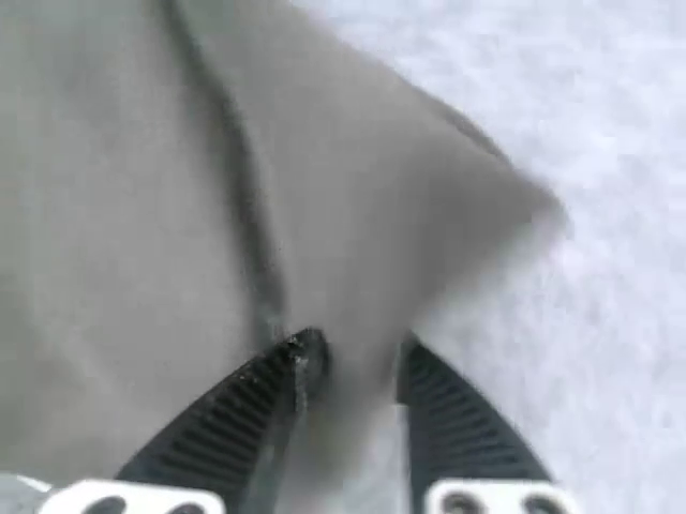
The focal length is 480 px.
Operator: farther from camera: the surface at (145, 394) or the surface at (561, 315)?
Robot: Depth comparison of the surface at (145, 394) and the surface at (561, 315): the farther is the surface at (561, 315).
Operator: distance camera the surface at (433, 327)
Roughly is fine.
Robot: The surface at (433, 327) appears at a camera distance of 7 inches.
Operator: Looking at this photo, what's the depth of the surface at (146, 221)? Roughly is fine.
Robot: The z-distance from the camera to the surface at (146, 221) is 5 inches.
